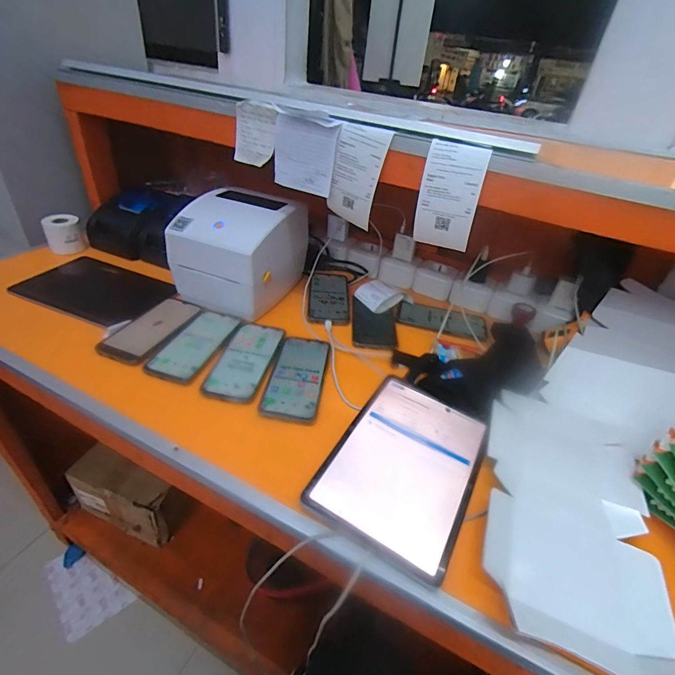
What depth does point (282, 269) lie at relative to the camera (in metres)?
0.692

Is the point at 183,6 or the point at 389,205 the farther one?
the point at 183,6

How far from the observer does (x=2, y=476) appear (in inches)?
49.42

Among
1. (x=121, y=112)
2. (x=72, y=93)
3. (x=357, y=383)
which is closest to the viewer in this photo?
(x=357, y=383)

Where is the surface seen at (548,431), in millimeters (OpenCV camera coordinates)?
(289, 128, 527)

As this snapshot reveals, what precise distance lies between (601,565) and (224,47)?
1.141m

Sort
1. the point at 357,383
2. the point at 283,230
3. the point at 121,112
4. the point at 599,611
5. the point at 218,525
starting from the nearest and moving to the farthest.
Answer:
the point at 599,611 < the point at 357,383 < the point at 283,230 < the point at 121,112 < the point at 218,525

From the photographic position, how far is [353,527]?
40.4 cm

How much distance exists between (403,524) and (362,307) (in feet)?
1.368

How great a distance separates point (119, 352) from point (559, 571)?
0.627m

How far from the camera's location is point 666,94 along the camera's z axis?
2.073ft

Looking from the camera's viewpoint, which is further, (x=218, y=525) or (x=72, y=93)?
(x=218, y=525)

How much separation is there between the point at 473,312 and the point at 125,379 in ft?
2.041

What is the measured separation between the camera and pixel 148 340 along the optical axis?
0.609m

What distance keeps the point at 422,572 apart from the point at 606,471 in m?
0.280

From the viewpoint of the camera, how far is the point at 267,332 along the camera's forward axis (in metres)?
0.659

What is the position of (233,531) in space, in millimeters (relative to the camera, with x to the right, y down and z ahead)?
(-269, 502, 998)

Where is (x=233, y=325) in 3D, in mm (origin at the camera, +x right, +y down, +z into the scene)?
(-180, -21, 668)

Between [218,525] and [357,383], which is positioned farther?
[218,525]

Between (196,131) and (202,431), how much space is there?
0.908 m

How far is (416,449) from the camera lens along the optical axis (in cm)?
49.3

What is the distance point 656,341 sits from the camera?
0.609m

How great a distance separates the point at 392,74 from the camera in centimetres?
240.2
